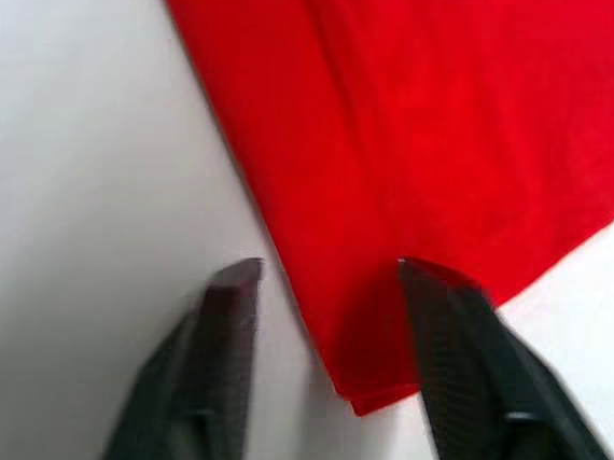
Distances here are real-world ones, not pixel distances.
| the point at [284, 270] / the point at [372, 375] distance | 3 cm |
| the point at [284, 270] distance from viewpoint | 10 cm |
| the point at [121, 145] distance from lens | 10 cm |
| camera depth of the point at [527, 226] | 11 cm |
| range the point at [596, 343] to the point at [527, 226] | 4 cm |
